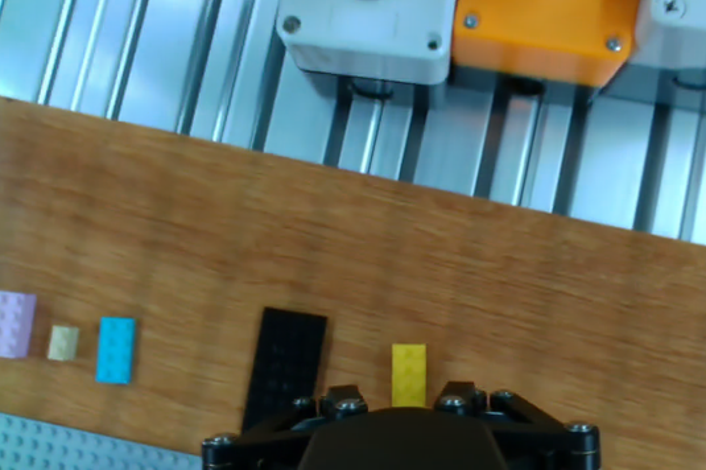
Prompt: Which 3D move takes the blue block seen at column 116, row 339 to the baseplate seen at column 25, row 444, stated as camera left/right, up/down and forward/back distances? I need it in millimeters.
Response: left by 46 mm, down by 52 mm and back by 1 mm

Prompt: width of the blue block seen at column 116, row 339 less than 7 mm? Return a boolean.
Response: false

